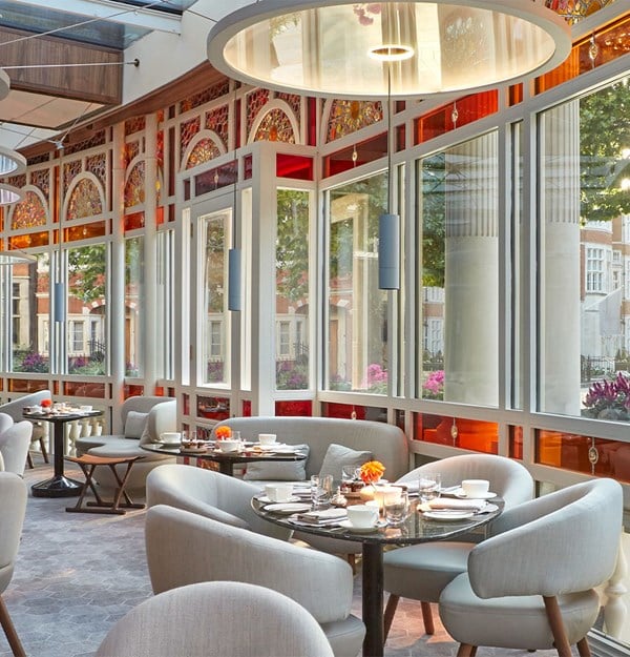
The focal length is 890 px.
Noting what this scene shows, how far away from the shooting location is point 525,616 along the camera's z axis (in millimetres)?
3137

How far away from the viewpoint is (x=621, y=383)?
165 inches

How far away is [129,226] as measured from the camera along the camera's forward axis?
10.5 m

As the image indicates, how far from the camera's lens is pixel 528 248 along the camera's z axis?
479 centimetres

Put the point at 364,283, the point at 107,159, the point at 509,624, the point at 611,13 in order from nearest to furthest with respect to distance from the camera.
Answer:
the point at 509,624 → the point at 611,13 → the point at 364,283 → the point at 107,159

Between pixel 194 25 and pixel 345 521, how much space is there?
5.92 m

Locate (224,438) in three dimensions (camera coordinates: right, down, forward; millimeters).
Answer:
(-611, 741, 5961)

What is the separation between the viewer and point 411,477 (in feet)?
15.5

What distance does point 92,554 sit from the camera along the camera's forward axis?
610 centimetres

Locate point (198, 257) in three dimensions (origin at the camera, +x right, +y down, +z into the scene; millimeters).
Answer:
(-1080, -664, 8250)

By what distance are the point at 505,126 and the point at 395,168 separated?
4.55 ft

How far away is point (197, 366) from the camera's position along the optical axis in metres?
8.25

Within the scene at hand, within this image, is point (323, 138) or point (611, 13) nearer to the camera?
point (611, 13)

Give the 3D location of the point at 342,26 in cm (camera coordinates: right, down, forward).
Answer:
(9, -99, 290)

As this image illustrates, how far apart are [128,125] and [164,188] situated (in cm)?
121

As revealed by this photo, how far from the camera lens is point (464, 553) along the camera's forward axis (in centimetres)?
409

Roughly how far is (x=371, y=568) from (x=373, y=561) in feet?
0.08

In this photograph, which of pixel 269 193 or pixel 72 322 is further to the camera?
pixel 72 322

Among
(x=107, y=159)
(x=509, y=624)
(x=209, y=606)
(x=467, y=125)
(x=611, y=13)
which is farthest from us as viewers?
(x=107, y=159)

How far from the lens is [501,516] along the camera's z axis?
3857mm

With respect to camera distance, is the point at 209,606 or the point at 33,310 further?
the point at 33,310

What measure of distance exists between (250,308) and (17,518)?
3.78 m

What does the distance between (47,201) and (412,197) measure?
7314mm
